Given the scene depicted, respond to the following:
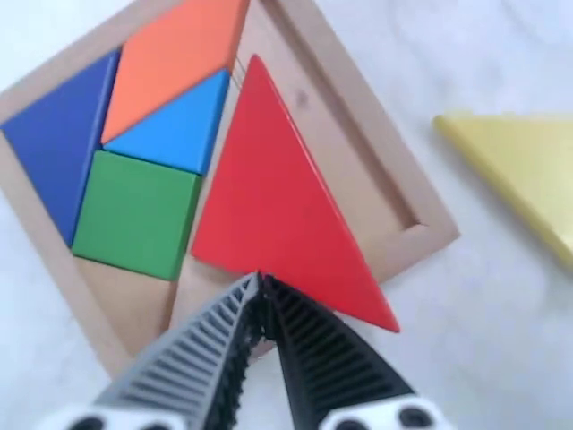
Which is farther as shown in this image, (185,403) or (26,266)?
(26,266)

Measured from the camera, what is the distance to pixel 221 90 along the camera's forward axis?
137mm

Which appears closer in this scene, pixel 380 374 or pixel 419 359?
pixel 380 374

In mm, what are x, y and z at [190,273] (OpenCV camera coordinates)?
(-34, 20, 141)

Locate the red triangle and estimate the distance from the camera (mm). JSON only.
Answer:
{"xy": [269, 206], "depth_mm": 134}

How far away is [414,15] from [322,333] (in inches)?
4.26

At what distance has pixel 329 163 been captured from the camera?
136 mm

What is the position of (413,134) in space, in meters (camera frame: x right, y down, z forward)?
(0.043, -0.027, 0.136)

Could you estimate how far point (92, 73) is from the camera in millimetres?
140

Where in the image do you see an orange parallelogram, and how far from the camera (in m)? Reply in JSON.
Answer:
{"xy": [175, 49], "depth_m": 0.138}

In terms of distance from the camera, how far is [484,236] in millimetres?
133

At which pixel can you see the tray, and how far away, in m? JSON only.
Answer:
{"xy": [430, 235], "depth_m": 0.131}

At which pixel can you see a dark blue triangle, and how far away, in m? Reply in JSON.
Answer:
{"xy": [49, 148], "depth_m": 0.141}

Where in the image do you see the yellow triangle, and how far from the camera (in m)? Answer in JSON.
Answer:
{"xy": [524, 171], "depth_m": 0.126}

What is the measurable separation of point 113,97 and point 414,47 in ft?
0.340

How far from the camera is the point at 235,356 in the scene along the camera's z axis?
9.6cm

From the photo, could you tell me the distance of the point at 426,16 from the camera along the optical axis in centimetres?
13.6

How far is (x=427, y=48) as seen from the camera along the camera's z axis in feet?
0.445

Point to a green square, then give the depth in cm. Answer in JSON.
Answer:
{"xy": [135, 210], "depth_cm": 13.8}

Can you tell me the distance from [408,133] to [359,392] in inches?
3.41

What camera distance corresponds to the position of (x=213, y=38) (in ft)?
0.450

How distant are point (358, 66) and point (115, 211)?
0.097 m
